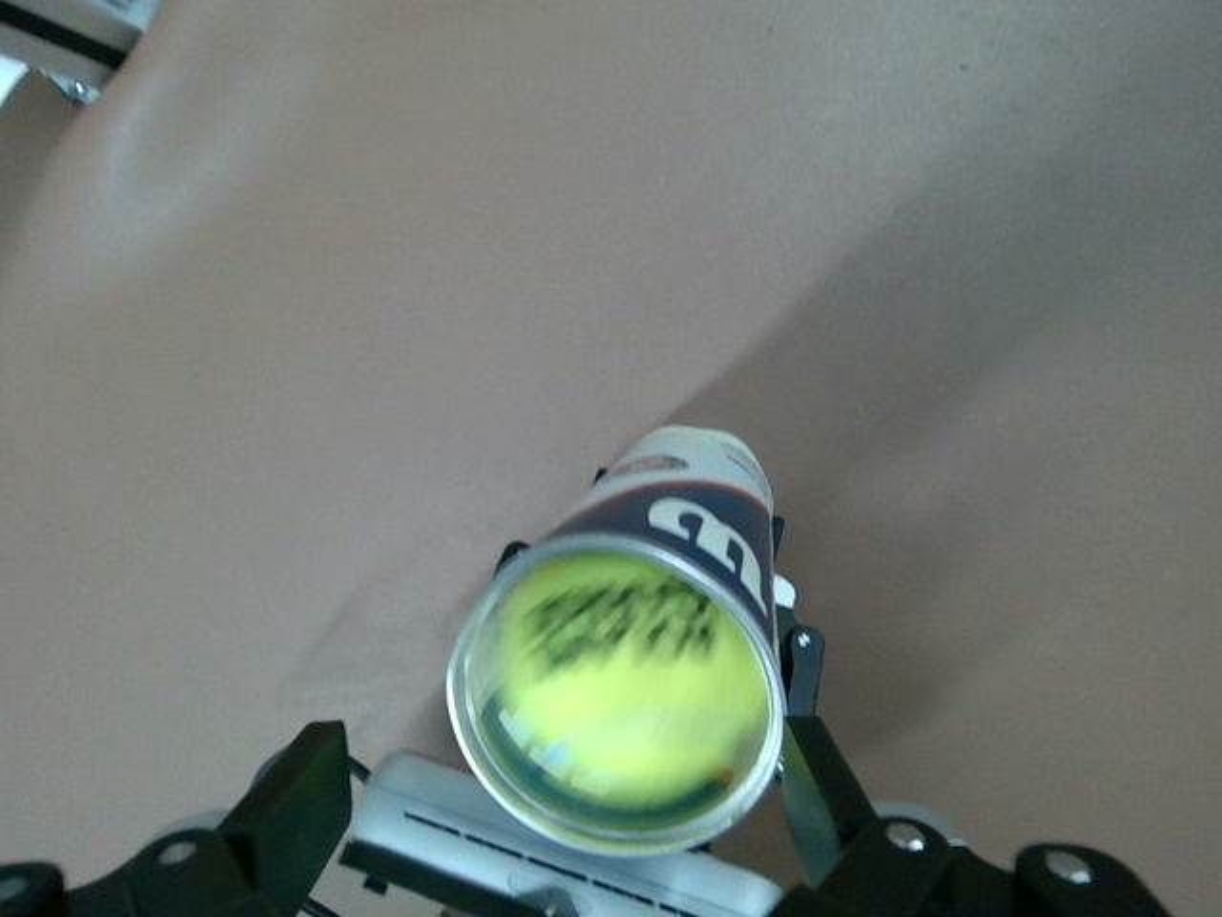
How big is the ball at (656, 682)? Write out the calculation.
Actual size ~ 5.4 cm
Opposite edges: (503, 682), (764, 682)
Size in the image = 764 - 503 = 261 px
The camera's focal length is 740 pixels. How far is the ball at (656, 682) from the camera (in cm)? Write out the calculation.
Distance = focal length * actual size / size in the image = 740 * 5.4 / 261 = 15.3 cm
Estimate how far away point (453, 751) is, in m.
0.407
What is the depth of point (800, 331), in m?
0.333
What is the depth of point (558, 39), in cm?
32.8
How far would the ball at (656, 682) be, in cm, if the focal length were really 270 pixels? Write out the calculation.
Distance = focal length * actual size / size in the image = 270 * 5.4 / 261 = 5.6 cm
